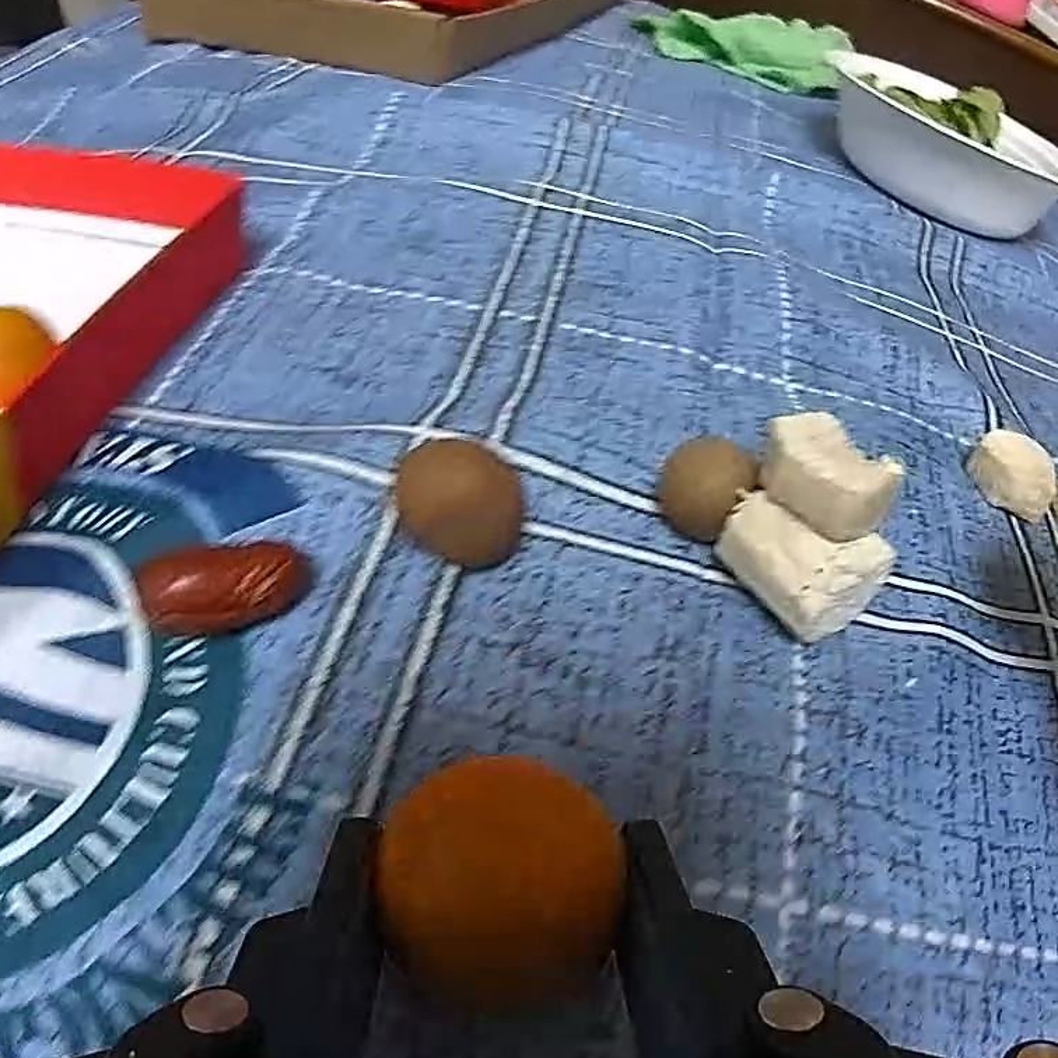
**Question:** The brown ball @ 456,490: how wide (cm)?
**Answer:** 2.3 centimeters

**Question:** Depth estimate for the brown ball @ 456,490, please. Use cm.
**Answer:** 15.6 centimeters

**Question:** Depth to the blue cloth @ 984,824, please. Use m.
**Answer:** 0.144 meters

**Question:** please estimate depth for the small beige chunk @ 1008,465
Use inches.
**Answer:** 7.8 inches

